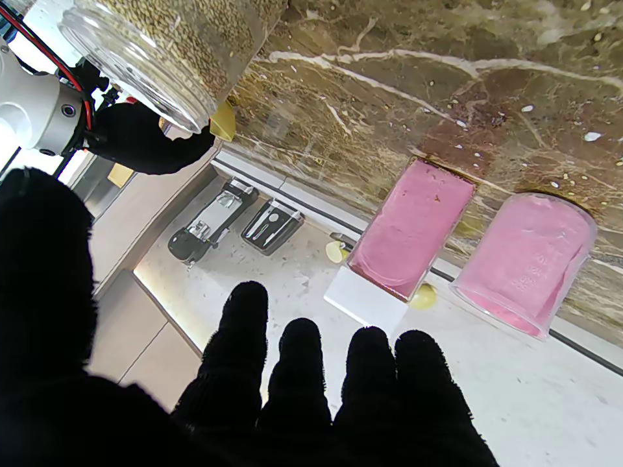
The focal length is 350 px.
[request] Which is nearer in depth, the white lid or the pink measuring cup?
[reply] the pink measuring cup
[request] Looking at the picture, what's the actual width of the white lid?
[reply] 29mm
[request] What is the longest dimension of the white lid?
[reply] 56mm
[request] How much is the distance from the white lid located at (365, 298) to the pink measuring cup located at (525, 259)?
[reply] 103mm
